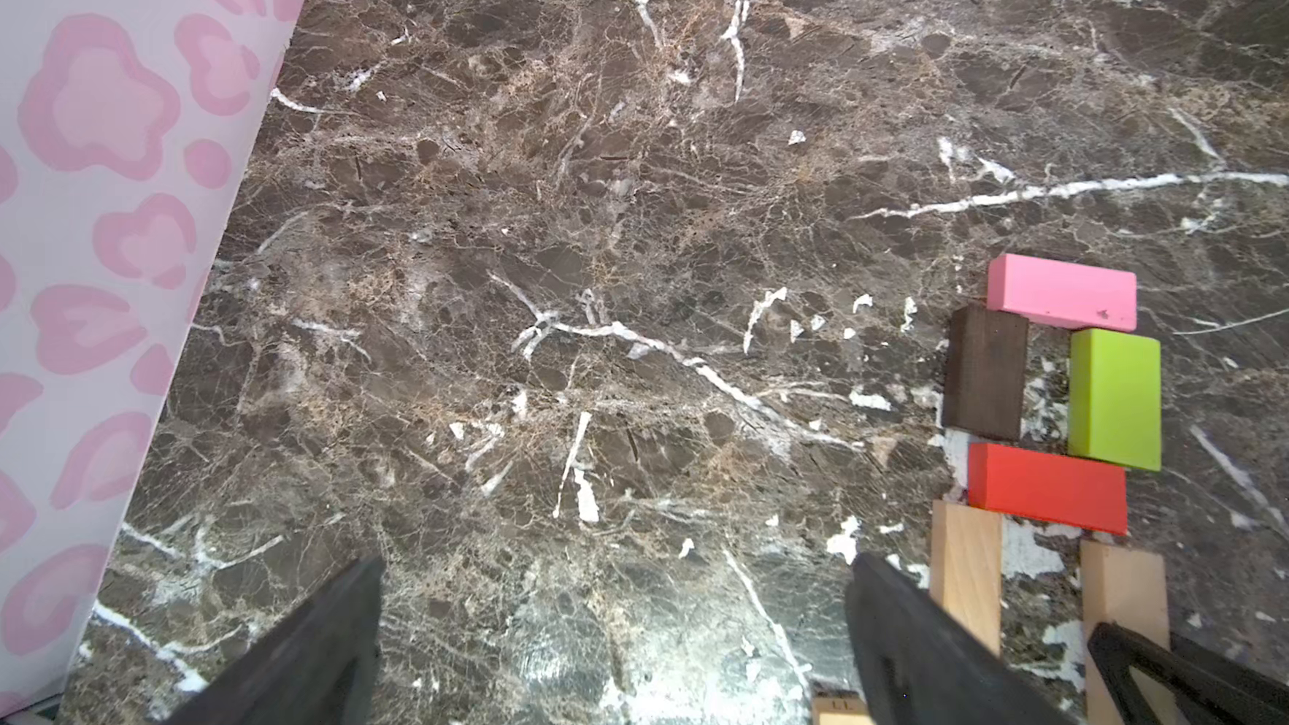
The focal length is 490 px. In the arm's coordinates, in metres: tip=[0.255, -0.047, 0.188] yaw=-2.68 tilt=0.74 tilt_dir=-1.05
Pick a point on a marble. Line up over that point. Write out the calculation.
Marble: pixel (670, 131)
Going straight down, the gripper lands at: (633, 496)
Gap right in the picture ≈ 0.026 m
Gap up in the picture ≈ 0.206 m
Picture right, in the arm's axes = (cos(yaw), sin(yaw)) = (cos(-2.68), sin(-2.68)) = (-0.895, -0.445)
Picture up, in the arm's axes = (-sin(yaw), cos(yaw)) = (0.445, -0.895)
Move = gap right × picture right + gap up × picture up = 0.026 × (-0.895, -0.445) + 0.206 × (0.445, -0.895) = (0.068, -0.196) m
New position = tip + move = (0.255, -0.047) + (0.068, -0.196) = (0.323, -0.243) m
Length of the move = √(0.068² + (-0.196)²) = 0.207 m
Lined up to begin with (within 0.02 m)? 0.207 ≥ 0.02, so no
